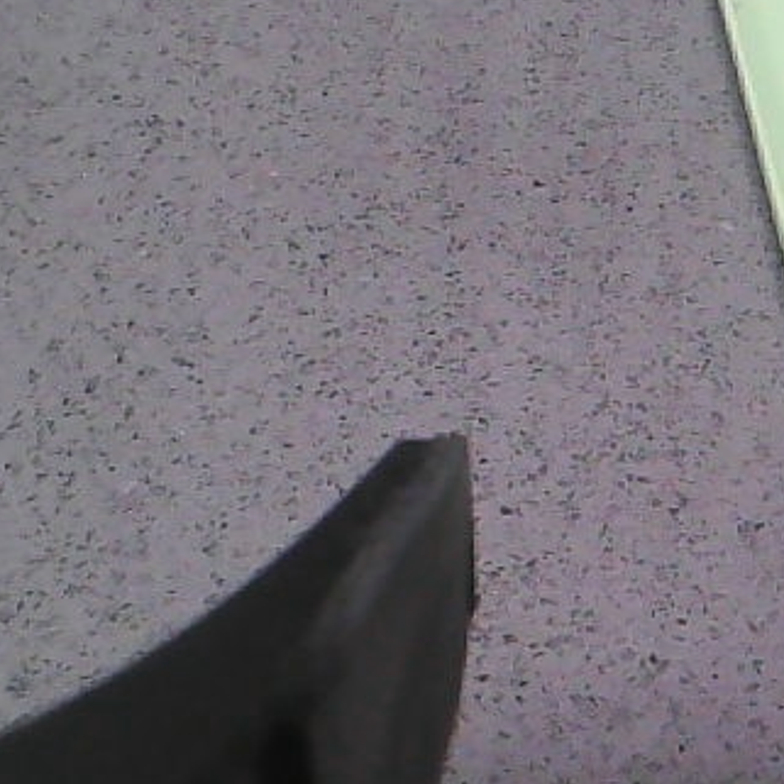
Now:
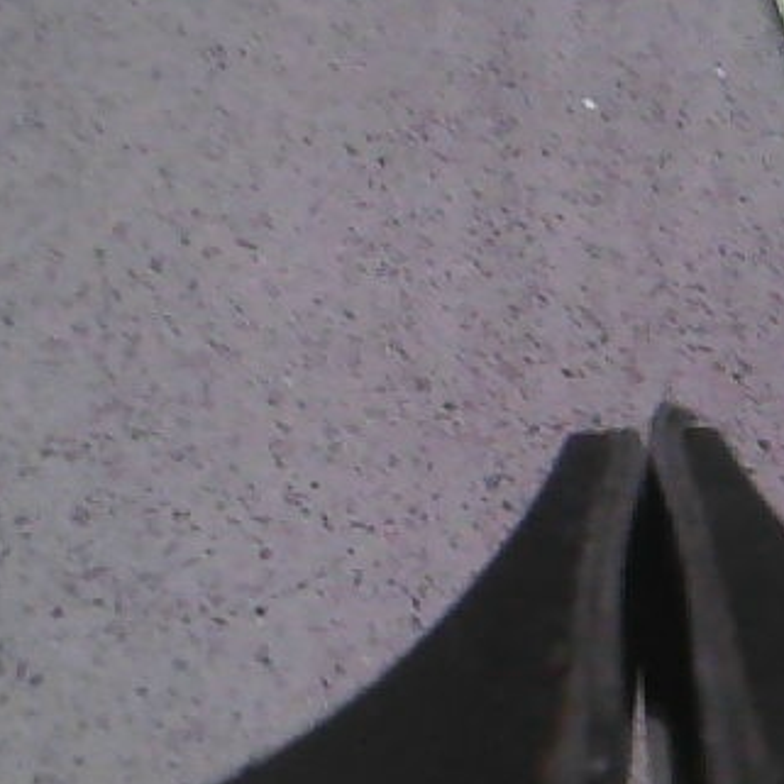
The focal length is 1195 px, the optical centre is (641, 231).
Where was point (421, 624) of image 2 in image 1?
out of view
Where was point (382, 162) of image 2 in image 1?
[324, 259]
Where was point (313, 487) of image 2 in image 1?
hidden
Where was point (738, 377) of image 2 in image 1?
[675, 512]
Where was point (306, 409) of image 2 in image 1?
[243, 558]
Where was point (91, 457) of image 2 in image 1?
[28, 618]
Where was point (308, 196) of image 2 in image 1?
[248, 301]
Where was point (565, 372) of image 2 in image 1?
[503, 509]
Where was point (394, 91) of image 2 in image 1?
[338, 171]
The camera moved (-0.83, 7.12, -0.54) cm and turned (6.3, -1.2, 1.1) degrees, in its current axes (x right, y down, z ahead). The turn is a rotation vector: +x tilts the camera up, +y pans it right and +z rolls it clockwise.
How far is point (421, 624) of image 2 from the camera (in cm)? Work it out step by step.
Same point in image 1: out of view, so can't triangulate
Depth by eye ≈ 25.3 cm
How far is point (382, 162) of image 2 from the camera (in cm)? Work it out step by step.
Same point in image 1: (324, 259)
Lens distortion: small
Without the rotation = (324, 259) rotated by (-6.3, 1.2, -1.1) degrees = (350, 397)
Disparity in y = 397 - 162 = 235 px
Pixels from centre = 397 - 231 = 166 px
Depth = (focal length * move down - pixels from centre * move ahead) / disparity = (1195 * 7.12 - 166 * (-0.54)) / 235 = (8508.4 - (-89.64)) / 235 = 8598.04 / 235 = 36.6 cm
